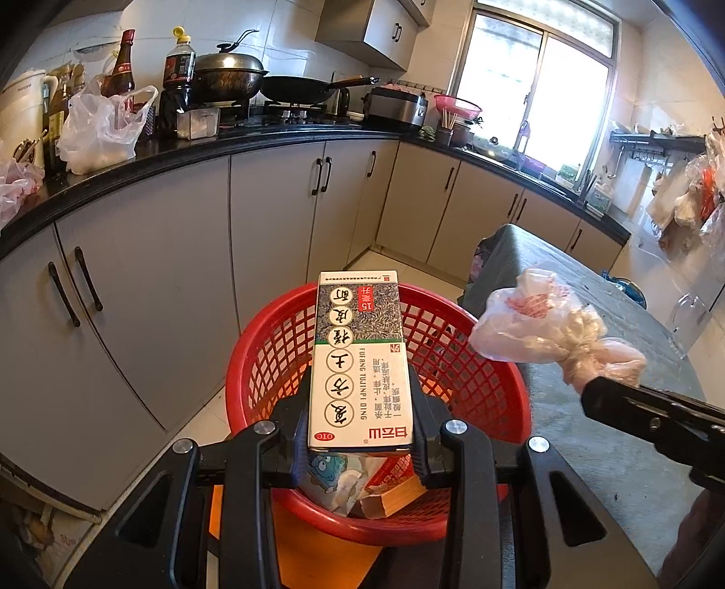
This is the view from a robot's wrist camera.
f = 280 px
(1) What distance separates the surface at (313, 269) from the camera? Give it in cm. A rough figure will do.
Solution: 115 cm.
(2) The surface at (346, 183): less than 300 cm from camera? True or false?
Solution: True.
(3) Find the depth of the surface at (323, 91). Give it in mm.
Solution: 825 mm.
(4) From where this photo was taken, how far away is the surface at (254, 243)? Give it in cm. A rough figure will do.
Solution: 72 cm.
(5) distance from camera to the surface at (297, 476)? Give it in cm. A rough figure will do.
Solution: 7 cm.
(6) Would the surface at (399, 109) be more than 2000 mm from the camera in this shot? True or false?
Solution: False.
